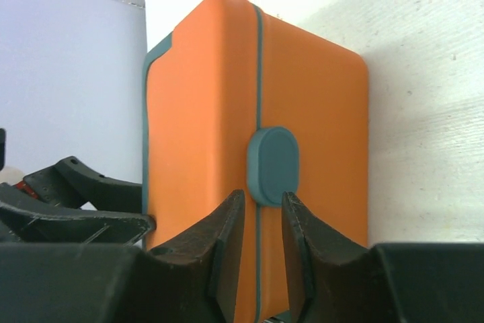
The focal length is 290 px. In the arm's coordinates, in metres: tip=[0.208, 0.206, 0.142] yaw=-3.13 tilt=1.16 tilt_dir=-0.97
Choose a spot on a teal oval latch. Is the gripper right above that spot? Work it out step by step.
Teal oval latch: pixel (272, 165)
Where the gripper would land: (399, 183)
Offset right in the image ≈ -0.014 m
Offset up in the image ≈ 0.016 m
Image right, in the arm's axes = (cos(yaw), sin(yaw)) = (cos(-3.13), sin(-3.13)) = (-1.000, -0.012)
Image up, in the arm's axes = (-sin(yaw), cos(yaw)) = (0.012, -1.000)
Move = offset right * image right + offset up * image up = -0.014 * (-1.000, -0.012) + 0.016 * (0.012, -1.000) = (0.014, -0.016) m
Target = tip + move = (0.208, 0.206) + (0.014, -0.016) = (0.222, 0.190) m
Length of the move = sqrt(0.014^2 + (-0.016)^2) = 0.021 m
Lined up (within 0.02 m)? 0.021 >= 0.02, so no
